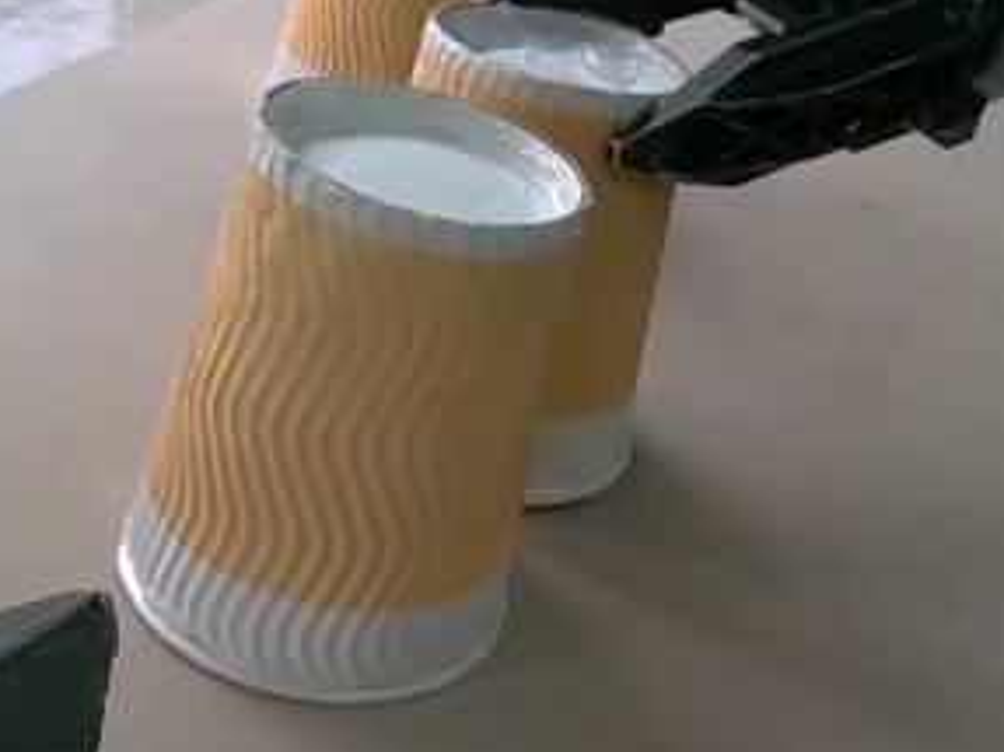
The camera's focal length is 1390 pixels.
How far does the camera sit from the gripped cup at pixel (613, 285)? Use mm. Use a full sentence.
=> Seen from the camera, the gripped cup at pixel (613, 285) lies at a depth of 270 mm.
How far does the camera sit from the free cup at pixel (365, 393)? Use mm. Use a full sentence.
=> Seen from the camera, the free cup at pixel (365, 393) lies at a depth of 202 mm.
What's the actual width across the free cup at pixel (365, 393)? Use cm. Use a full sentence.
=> The real width of the free cup at pixel (365, 393) is roughly 5.7 cm.
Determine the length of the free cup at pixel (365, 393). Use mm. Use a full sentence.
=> Lengthwise, the free cup at pixel (365, 393) comes in at around 101 mm.
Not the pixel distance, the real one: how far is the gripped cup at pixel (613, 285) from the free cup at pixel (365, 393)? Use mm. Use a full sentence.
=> The distance from the gripped cup at pixel (613, 285) to the free cup at pixel (365, 393) is 86 mm.
